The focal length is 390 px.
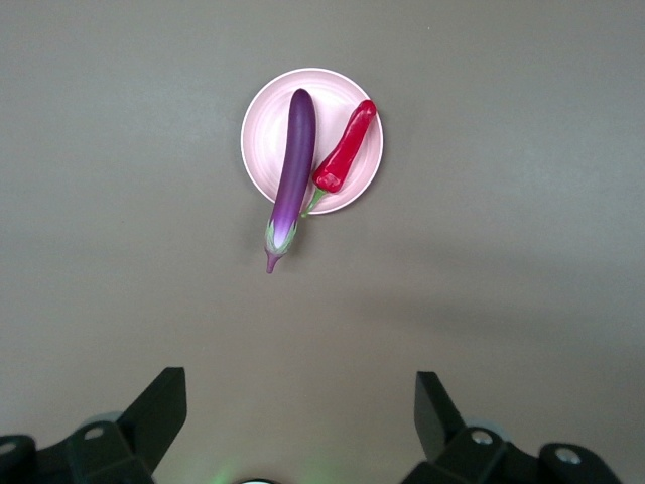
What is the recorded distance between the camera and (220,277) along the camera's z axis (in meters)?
0.602

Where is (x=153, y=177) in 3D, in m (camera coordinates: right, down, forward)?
(-0.256, -0.102, 0.579)

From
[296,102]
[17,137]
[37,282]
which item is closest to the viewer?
[296,102]

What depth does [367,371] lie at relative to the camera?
0.622 meters

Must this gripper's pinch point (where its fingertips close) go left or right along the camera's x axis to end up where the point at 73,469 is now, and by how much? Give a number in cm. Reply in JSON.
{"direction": "left", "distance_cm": 5.0}

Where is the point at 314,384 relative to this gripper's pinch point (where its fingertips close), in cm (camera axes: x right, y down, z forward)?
(-0.7, 16.0, 46.4)

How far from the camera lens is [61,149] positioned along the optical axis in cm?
57.5

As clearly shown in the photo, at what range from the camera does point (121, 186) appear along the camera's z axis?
0.582 metres

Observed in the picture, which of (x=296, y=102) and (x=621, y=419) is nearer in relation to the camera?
(x=296, y=102)

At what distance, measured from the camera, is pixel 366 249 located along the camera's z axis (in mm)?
589

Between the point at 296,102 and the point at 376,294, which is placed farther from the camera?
the point at 376,294

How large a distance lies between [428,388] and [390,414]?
0.552 m

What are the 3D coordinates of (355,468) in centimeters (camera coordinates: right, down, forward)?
(5.0, 37.3, 65.2)

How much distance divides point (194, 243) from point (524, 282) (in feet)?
1.661

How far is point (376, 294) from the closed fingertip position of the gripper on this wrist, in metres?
0.444

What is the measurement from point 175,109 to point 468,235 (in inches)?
18.33

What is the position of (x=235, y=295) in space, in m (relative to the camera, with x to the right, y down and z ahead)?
(-0.140, 0.077, 0.607)

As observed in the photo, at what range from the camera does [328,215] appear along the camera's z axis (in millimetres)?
582

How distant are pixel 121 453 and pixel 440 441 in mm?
87

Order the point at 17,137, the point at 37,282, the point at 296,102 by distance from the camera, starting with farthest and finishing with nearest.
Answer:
the point at 37,282, the point at 17,137, the point at 296,102

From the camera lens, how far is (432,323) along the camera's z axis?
23.81 inches

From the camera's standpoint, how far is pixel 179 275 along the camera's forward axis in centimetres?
60.4

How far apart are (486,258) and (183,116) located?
0.492m

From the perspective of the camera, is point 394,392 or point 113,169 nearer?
point 113,169

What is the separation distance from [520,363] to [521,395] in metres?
0.056

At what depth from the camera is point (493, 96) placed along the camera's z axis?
0.547 m

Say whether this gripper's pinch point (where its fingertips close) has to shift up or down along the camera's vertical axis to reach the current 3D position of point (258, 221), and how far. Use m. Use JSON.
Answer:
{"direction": "up", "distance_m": 0.100}
